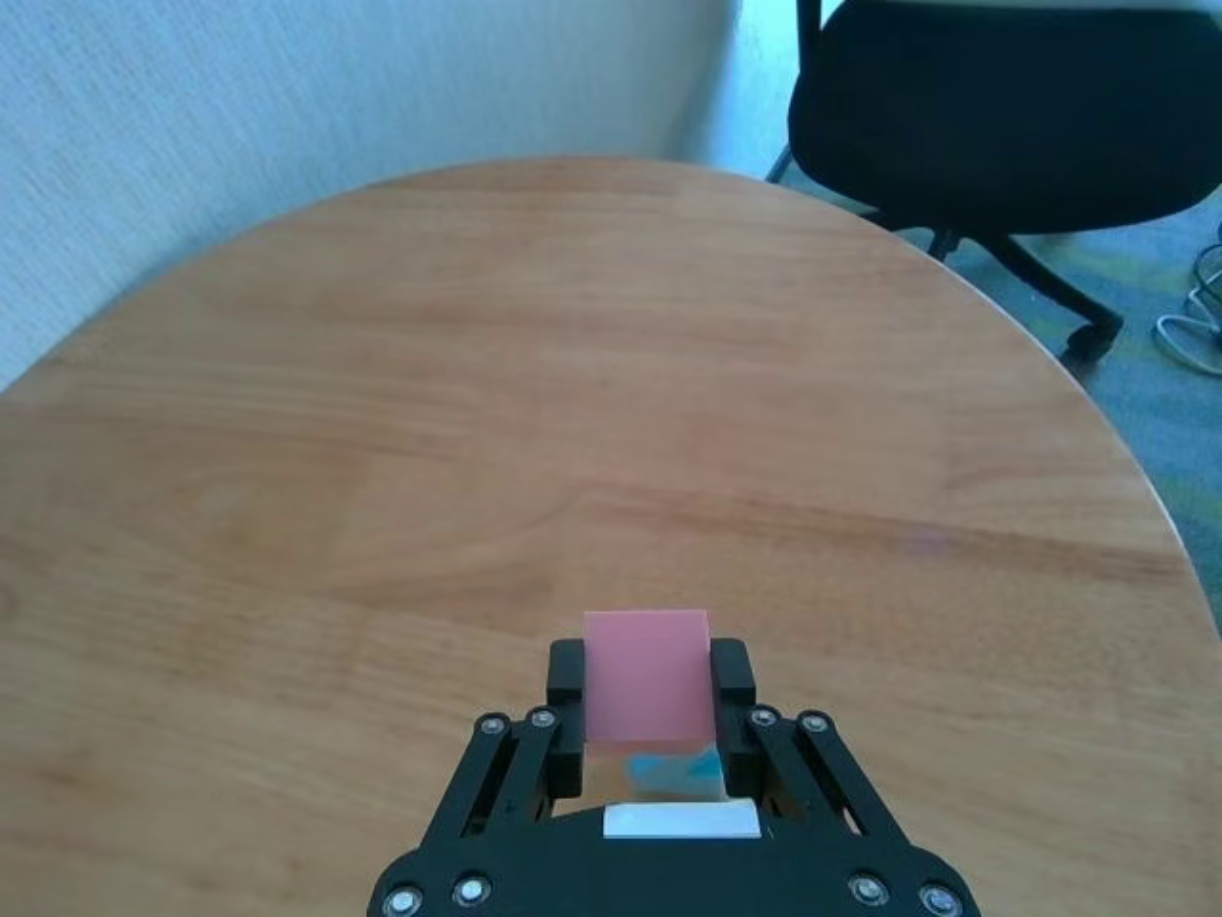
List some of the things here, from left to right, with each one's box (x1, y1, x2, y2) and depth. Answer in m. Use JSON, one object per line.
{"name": "black office chair", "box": [789, 0, 1222, 361], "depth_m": 0.919}
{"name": "white cable", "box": [1153, 271, 1222, 376], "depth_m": 1.257}

